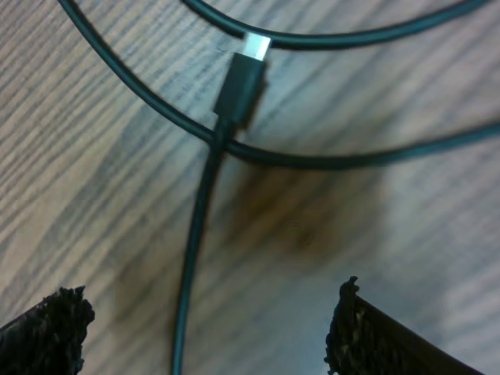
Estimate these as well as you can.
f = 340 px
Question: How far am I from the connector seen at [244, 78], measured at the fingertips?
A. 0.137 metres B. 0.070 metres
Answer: B.

